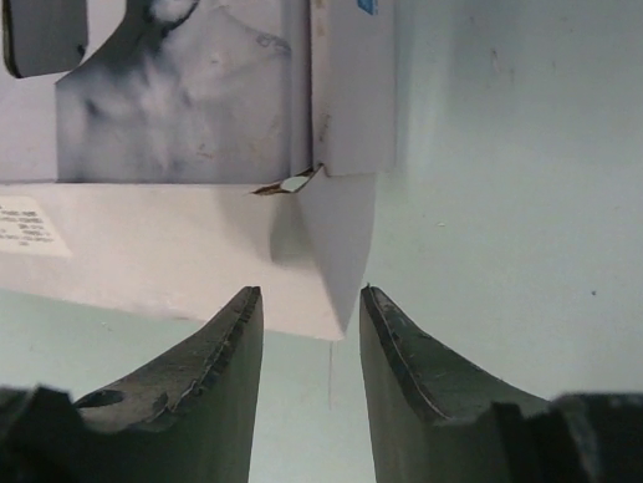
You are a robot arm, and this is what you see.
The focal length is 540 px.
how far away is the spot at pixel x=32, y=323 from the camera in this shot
roughly 12.6in
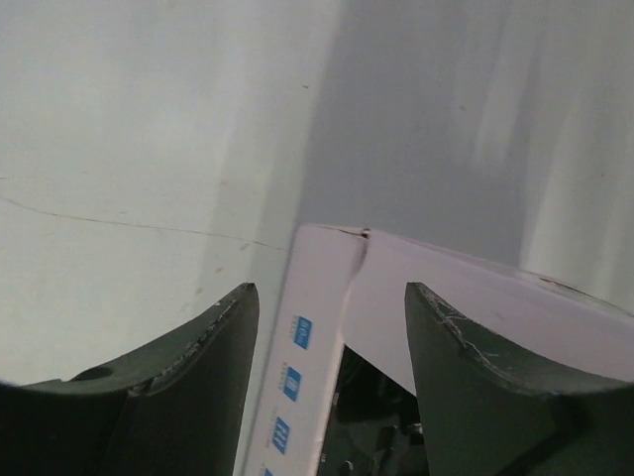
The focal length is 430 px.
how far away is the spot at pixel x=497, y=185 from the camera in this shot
roughly 14.9in
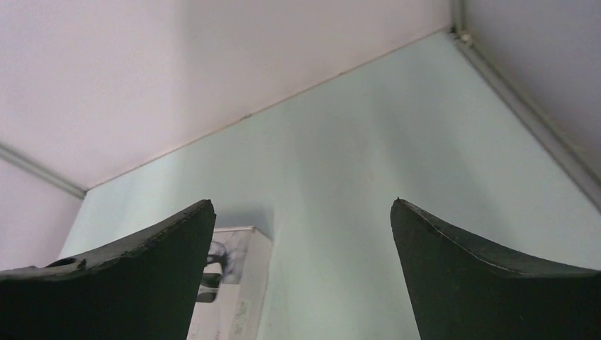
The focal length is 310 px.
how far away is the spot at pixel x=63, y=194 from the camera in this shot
roughly 37.0in
